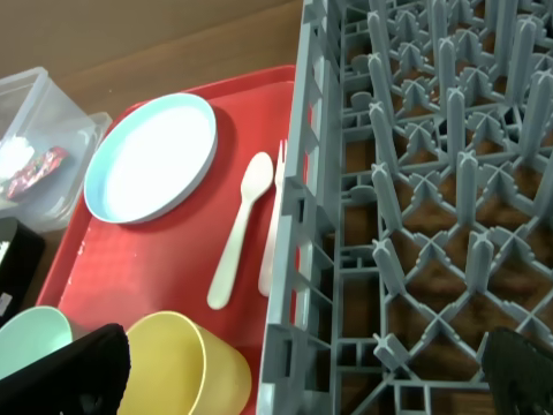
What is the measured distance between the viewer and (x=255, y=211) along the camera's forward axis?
369 mm

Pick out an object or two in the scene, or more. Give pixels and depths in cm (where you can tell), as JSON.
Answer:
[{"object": "clear tub", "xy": [29, 98]}, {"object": "red wrapper", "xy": [36, 170], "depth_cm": 47.2}]

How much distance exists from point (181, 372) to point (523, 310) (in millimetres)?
244

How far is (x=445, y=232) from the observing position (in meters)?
0.266

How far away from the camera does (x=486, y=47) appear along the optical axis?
0.345 metres

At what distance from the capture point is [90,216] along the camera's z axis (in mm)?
470

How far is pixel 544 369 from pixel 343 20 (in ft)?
1.462

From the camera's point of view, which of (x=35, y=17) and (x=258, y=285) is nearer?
(x=258, y=285)

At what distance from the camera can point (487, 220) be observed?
276 mm

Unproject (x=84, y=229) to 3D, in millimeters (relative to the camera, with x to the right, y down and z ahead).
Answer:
(-227, 27, 462)

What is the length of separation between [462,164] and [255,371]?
0.703ft

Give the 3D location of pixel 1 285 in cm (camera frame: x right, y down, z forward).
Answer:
(-29.6, 8.4, 42.6)

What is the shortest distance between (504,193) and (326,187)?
5.38 inches

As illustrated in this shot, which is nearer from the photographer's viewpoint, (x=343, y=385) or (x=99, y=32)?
(x=343, y=385)

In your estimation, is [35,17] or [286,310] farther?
[35,17]

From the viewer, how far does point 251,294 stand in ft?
1.070

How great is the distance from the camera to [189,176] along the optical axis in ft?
1.409

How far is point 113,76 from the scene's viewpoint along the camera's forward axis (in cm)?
63.3
